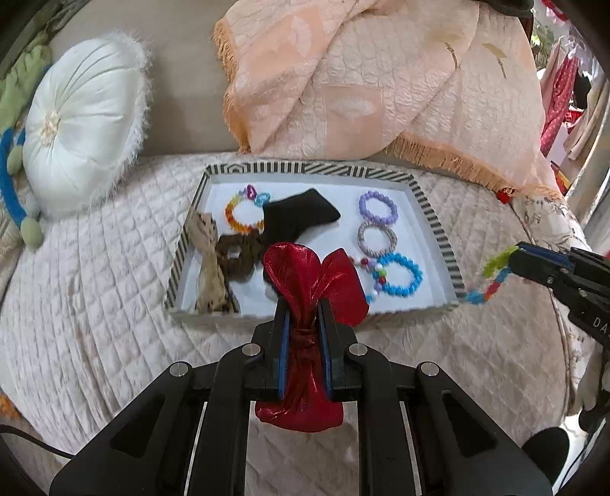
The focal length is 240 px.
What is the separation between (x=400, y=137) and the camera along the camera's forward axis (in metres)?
0.358

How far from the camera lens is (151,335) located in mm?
203

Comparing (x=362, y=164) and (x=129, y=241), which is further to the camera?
(x=362, y=164)

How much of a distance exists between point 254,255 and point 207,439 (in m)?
0.219

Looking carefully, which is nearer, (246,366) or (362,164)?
(246,366)

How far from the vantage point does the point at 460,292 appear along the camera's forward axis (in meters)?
0.228

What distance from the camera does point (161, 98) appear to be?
0.332 meters

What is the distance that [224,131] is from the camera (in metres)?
0.405

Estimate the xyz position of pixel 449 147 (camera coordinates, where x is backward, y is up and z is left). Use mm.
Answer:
(-359, 199, -285)

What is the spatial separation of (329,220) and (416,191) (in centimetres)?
16.0

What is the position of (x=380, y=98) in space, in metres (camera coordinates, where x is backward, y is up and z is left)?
(-0.308, 0.246, -0.127)

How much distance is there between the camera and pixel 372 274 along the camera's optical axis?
267 mm

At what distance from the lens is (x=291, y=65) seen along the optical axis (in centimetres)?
27.6

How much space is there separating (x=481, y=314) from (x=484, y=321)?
11mm

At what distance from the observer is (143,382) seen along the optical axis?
0.171 metres

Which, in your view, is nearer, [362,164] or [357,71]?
[357,71]

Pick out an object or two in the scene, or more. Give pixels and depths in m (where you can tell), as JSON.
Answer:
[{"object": "purple bead bracelet", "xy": [378, 207]}, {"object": "fringed peach throw", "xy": [362, 76], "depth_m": 0.296}, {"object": "quilted cream bedspread", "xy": [95, 286]}, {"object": "soft black pouch", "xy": [301, 218], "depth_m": 0.254}, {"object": "bright blue bead bracelet", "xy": [400, 275]}, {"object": "shiny red fabric bow", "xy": [311, 284], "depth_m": 0.115}]

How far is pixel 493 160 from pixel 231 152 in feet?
1.895
